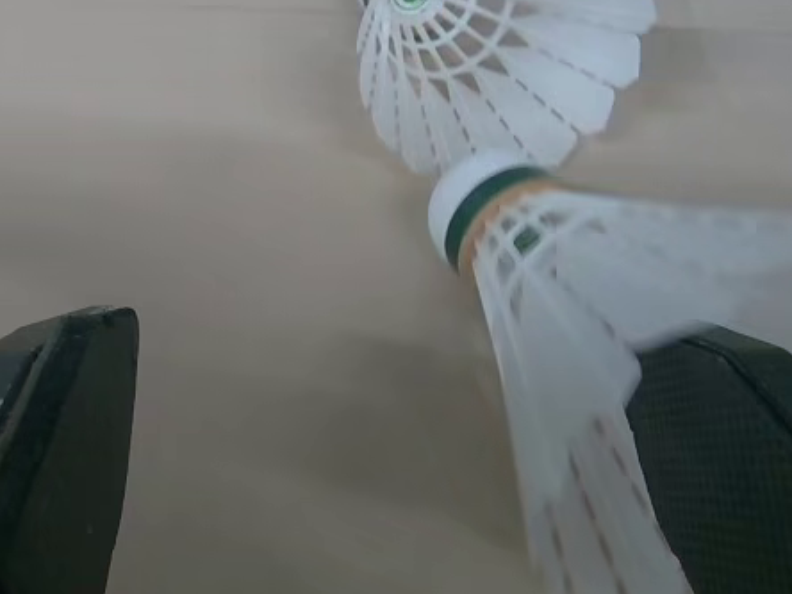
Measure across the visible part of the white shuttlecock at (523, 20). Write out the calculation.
True span ≈ 6.5 cm
Edges: (362, 30), (655, 13)
Span in the image = √((655 − 362)² + (30 − 13)²) = 293 px
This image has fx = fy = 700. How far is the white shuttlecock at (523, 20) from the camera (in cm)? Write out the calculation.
Depth = focal length × true span ÷ span in the image = 700 × 6.5 ÷ 293 = 15.5 cm
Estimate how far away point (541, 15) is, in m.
0.158
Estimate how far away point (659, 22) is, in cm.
17.4
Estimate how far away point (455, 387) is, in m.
0.114
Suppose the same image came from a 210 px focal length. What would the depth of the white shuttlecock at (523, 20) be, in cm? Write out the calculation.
Depth = focal length × true span ÷ span in the image = 210 × 6.5 ÷ 293 = 4.7 cm
